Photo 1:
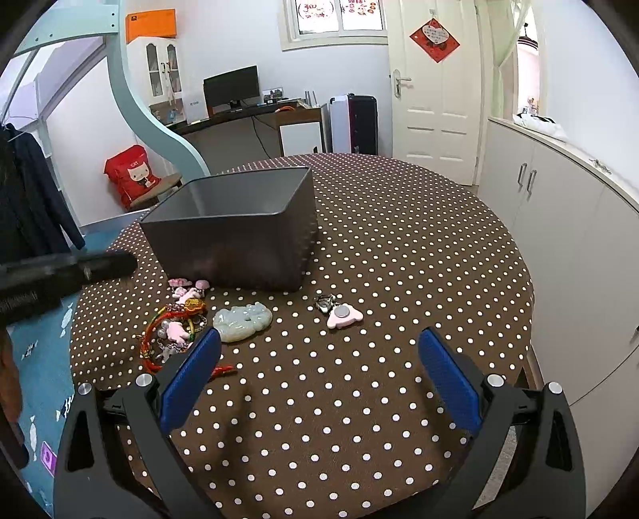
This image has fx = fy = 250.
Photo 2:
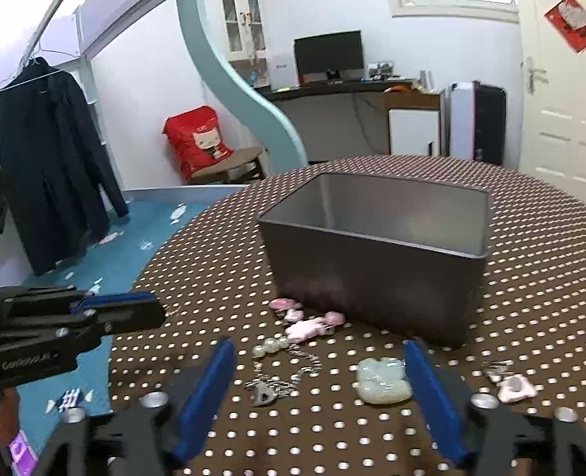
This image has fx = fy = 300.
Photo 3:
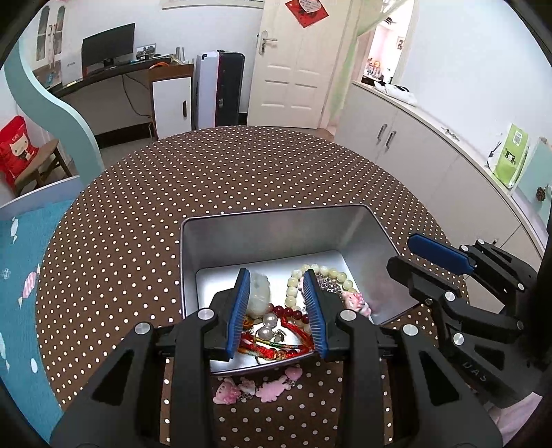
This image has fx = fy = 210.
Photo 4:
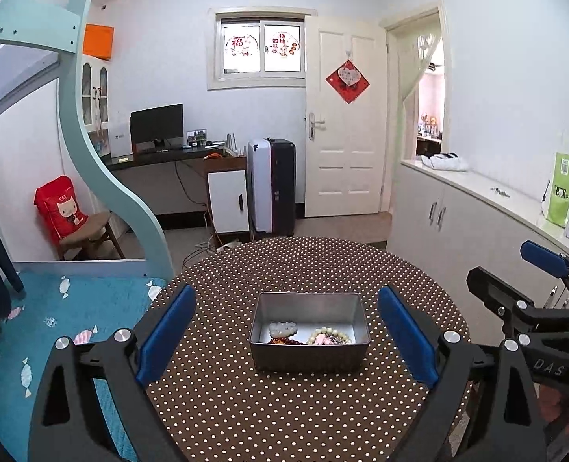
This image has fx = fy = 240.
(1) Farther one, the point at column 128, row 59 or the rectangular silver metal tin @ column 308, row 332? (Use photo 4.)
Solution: My answer is the point at column 128, row 59.
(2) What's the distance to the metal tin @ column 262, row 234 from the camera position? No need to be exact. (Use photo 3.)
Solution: Around 16 cm.
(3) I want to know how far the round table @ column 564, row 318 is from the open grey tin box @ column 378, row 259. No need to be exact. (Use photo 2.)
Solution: The distance is about 15 cm.
